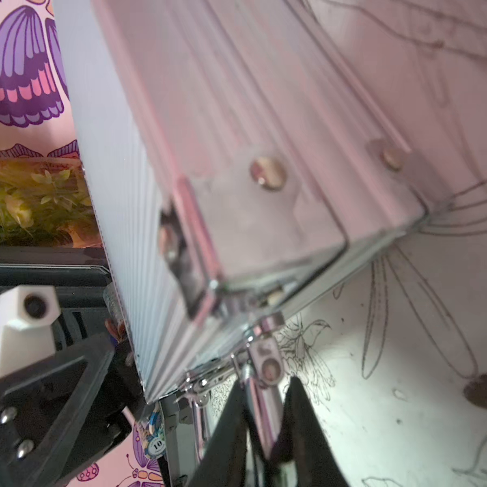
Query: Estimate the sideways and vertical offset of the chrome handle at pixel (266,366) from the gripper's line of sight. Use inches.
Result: left by 0.0 inches / up by 1.2 inches
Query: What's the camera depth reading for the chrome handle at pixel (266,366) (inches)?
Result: 2.8 inches
